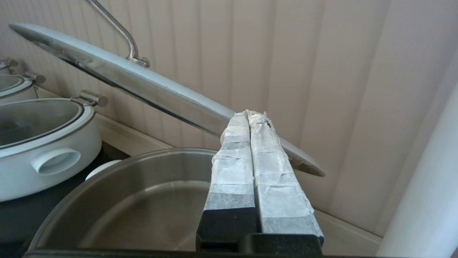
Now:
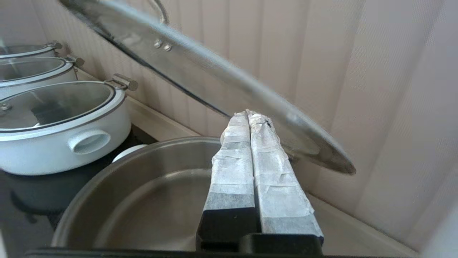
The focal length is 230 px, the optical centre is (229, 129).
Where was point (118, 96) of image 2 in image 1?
[87, 112]
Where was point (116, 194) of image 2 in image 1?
[93, 213]
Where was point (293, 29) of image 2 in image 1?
[263, 43]
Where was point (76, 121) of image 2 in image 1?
[40, 140]
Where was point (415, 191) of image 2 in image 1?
[378, 183]
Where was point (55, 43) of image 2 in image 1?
[9, 60]
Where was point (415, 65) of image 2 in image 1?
[368, 71]
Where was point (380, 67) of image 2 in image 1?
[341, 75]
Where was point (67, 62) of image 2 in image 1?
[26, 80]
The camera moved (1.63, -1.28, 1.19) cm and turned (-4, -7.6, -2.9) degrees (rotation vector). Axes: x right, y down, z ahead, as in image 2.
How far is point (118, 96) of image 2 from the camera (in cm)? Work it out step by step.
Match in image 1: (87, 112)
Lens distortion: small
Without the rotation = (87, 112) rotated by (4, 7.6, 2.9) degrees = (127, 91)
Parallax in x = 127 - 118 = 9 px, too small to triangulate
Depth ≈ 57.9 cm
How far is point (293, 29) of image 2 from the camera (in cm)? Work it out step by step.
Match in image 1: (263, 43)
Lens distortion: small
Without the rotation = (263, 43) rotated by (4, 7.6, 2.9) degrees = (302, 24)
Parallax in x = 302 - 293 = 9 px, too small to triangulate
Depth ≈ 33.3 cm
